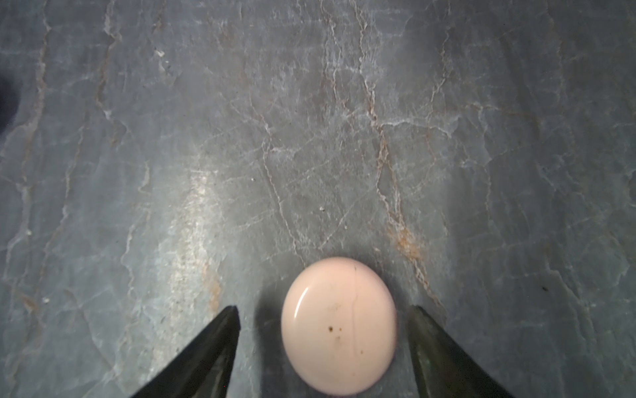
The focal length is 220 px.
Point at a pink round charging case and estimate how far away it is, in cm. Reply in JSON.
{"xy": [338, 330], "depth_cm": 9.0}
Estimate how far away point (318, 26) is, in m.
0.137
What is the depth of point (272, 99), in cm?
12.8
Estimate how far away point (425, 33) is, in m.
0.136
